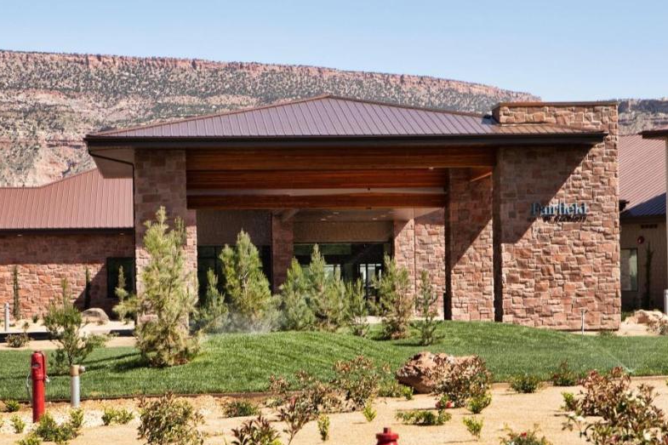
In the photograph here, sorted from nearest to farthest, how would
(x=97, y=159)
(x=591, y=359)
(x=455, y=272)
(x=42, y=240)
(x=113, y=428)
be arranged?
1. (x=113, y=428)
2. (x=591, y=359)
3. (x=97, y=159)
4. (x=455, y=272)
5. (x=42, y=240)

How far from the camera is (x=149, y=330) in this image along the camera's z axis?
17527 millimetres

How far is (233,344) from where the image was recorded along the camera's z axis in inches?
753

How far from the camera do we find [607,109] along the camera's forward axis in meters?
25.2

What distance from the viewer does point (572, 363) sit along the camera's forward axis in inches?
686

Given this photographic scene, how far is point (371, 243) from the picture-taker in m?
40.6

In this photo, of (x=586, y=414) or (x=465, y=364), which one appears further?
(x=465, y=364)

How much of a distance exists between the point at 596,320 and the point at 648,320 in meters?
3.14

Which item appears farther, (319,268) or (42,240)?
(42,240)

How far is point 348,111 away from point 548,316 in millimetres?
6540

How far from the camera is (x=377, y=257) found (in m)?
41.0

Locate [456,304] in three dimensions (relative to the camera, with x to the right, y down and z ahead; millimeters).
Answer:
(3125, 2088, 28550)

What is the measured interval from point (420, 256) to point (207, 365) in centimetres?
2155

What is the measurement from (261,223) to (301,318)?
52.9ft

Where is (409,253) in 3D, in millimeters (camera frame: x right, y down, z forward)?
(2594, 1055, 38383)

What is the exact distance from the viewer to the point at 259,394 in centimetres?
1519

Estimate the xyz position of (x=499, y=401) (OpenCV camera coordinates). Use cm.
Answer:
(207, 224, 1396)

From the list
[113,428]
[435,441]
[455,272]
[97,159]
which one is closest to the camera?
[435,441]

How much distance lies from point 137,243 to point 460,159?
746cm

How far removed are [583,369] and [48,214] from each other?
25.8 m

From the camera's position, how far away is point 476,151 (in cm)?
2518

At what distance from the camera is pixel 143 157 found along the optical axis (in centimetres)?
2317

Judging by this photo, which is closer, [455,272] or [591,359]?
[591,359]
